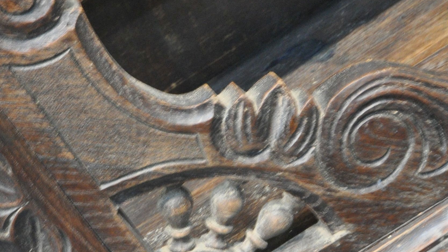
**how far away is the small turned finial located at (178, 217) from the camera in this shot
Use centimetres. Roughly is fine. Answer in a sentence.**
In camera coordinates, the small turned finial located at (178, 217) has a depth of 55 cm.

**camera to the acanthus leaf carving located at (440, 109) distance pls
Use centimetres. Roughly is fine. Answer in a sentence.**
Along the camera's viewing axis, the acanthus leaf carving located at (440, 109) is 53 cm out.

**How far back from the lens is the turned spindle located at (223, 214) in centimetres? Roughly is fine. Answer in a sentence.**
From the lens, the turned spindle located at (223, 214) is about 55 cm away.

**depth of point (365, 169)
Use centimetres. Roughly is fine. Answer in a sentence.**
The range from the camera to point (365, 169) is 54 cm.

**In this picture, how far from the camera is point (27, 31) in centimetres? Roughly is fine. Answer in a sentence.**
The scene depth at point (27, 31) is 49 cm.

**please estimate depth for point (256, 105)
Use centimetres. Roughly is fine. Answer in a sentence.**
The scene depth at point (256, 105) is 51 cm.

